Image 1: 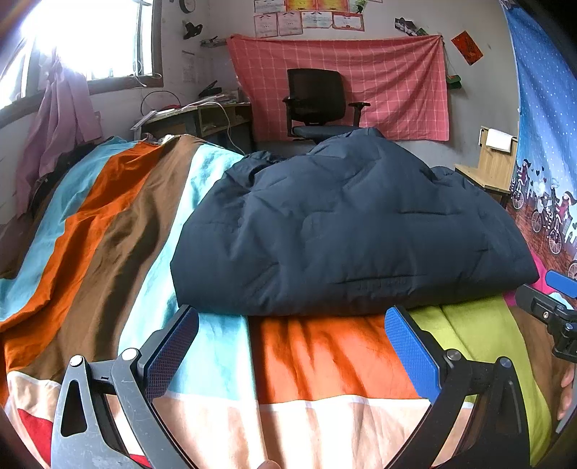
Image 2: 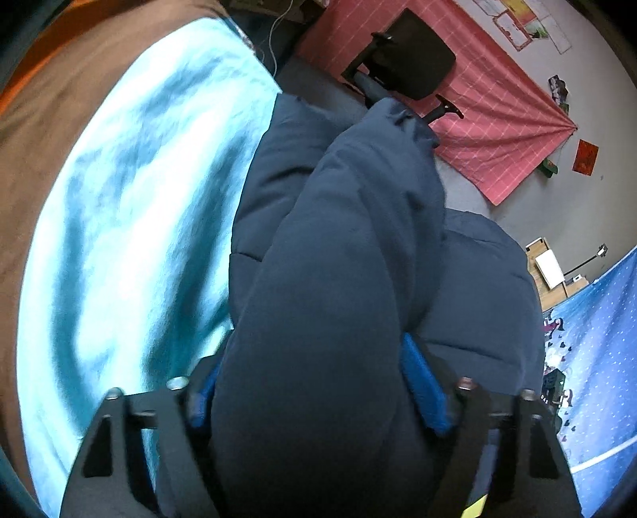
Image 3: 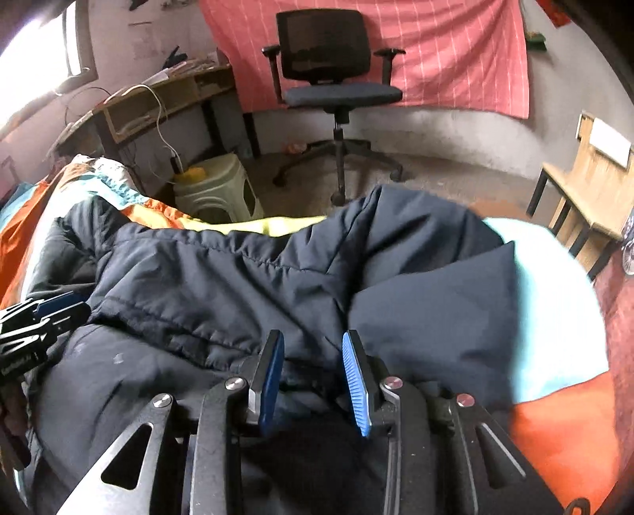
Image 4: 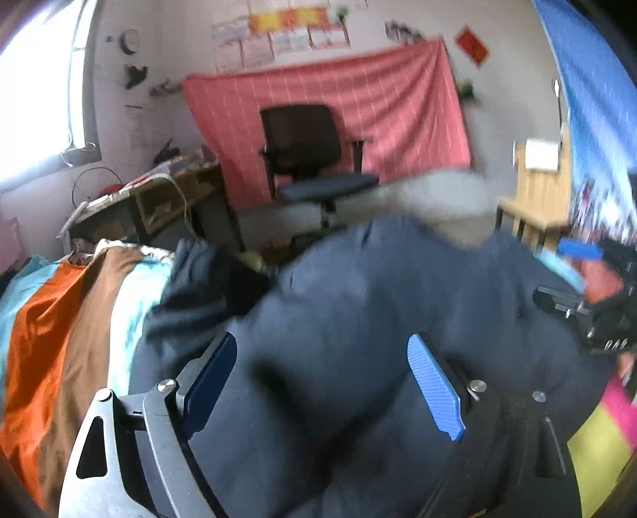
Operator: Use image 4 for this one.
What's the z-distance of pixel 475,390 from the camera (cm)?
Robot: roughly 6.5 cm
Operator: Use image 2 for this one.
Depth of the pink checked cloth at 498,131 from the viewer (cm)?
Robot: roughly 117.0 cm
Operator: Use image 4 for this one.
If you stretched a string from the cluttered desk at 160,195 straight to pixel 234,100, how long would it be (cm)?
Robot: roughly 96.1 cm
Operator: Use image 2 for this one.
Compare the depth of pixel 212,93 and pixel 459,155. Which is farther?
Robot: pixel 459,155
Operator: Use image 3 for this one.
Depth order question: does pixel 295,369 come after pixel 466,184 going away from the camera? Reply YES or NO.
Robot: NO
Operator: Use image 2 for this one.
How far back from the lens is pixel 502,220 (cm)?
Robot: roughly 174.8 cm
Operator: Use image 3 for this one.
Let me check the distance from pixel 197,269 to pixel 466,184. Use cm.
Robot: roughly 144.3 cm
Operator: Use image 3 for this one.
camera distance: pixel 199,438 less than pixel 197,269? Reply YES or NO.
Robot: YES
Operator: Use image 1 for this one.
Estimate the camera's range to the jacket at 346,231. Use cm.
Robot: roughly 19.4 cm
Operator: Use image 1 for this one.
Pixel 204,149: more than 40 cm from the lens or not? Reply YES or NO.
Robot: YES
